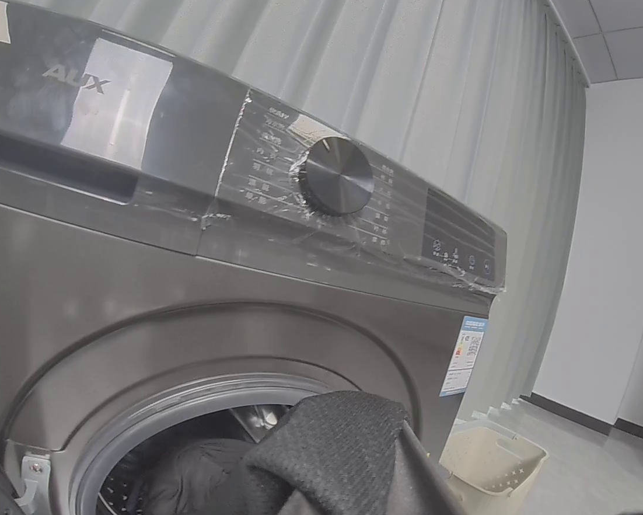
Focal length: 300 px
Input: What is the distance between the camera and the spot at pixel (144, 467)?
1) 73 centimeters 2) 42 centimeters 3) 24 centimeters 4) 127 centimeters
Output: 2)
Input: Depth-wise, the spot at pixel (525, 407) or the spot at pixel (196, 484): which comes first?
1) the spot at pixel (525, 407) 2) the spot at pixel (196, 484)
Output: 2)
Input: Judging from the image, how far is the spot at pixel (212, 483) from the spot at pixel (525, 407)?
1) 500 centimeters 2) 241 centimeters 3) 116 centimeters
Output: 2)
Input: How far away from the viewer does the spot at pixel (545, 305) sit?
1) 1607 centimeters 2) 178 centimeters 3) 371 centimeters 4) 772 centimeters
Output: 2)
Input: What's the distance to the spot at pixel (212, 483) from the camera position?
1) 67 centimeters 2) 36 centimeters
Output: 2)
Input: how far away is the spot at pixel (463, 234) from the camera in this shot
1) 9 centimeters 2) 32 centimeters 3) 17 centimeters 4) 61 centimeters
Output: 2)
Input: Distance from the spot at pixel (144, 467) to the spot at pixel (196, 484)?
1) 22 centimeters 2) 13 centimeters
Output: 2)
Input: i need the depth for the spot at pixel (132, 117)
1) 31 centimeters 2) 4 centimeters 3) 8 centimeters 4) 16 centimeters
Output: 4)
